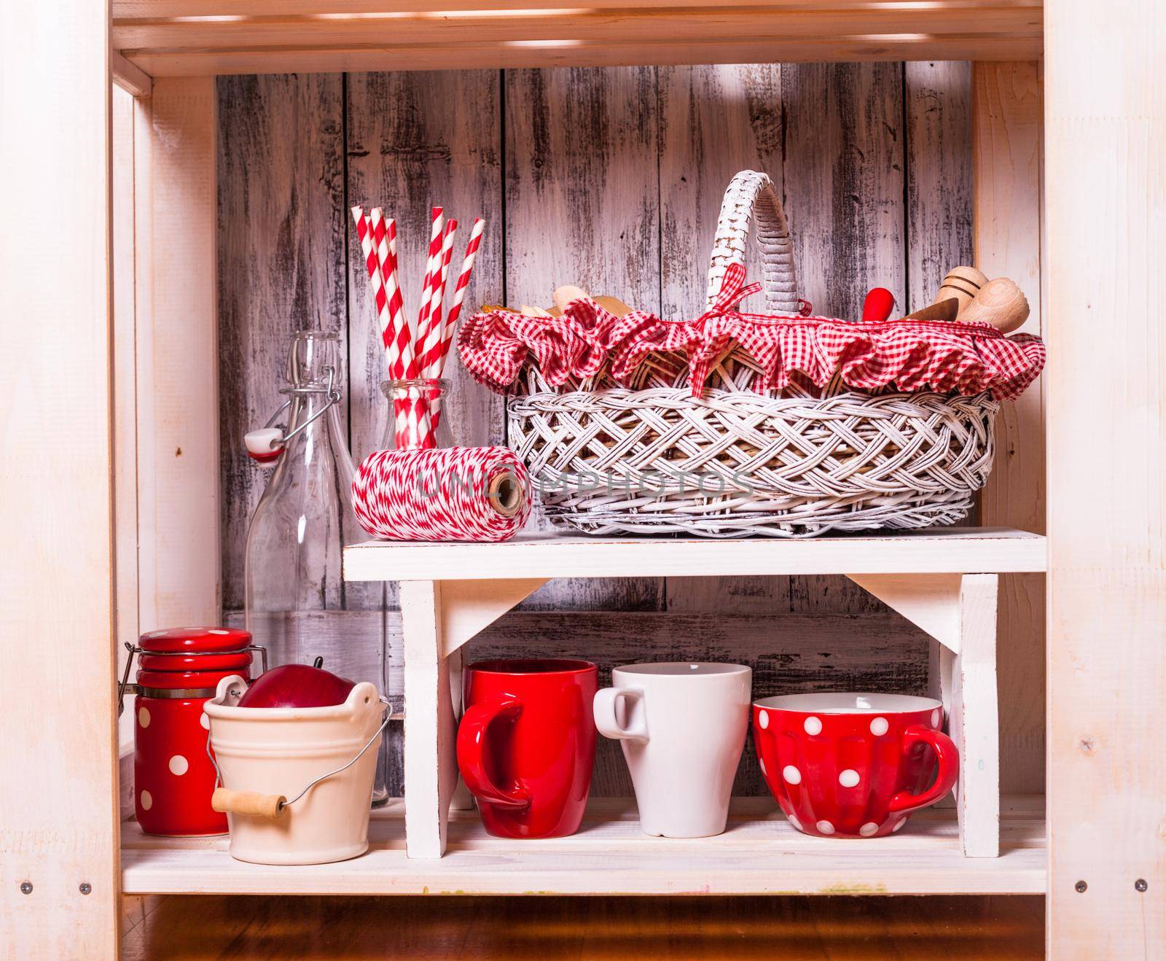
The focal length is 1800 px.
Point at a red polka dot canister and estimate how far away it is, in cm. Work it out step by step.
Pixel: (180, 723)
Edge pixels: (168, 835), (189, 628)
Span in the image = √((189 − 168)² + (835 − 628)²) = 208 px
Physical span ≈ 13.4 cm
Distance = focal length × physical span / span in the image = 1800 × 13.4 / 208 = 116.0 cm
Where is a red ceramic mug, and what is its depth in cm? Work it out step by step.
Pixel: (854, 760)
Edge pixels: (758, 754), (959, 765)
Span in the image = √((959 − 758)² + (765 − 754)²) = 201 px
Physical span ≈ 12.1 cm
Distance = focal length × physical span / span in the image = 1800 × 12.1 / 201 = 108.4 cm
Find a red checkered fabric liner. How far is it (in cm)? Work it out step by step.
Pixel: (761, 338)
Edge pixels: (462, 338), (1041, 357)
Span in the image = √((1041 − 462)² + (357 − 338)²) = 579 px
Physical span ≈ 33.8 cm
Distance = focal length × physical span / span in the image = 1800 × 33.8 / 579 = 105.1 cm
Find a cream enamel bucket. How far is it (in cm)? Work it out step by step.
Pixel: (291, 768)
Edge pixels: (236, 674), (329, 861)
Span in the image = √((329 − 236)² + (861 − 674)²) = 209 px
Physical span ≈ 12.4 cm
Distance = focal length × physical span / span in the image = 1800 × 12.4 / 209 = 106.8 cm
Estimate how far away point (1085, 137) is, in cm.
102.4
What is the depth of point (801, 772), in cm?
109.0
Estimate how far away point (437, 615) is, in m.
1.08
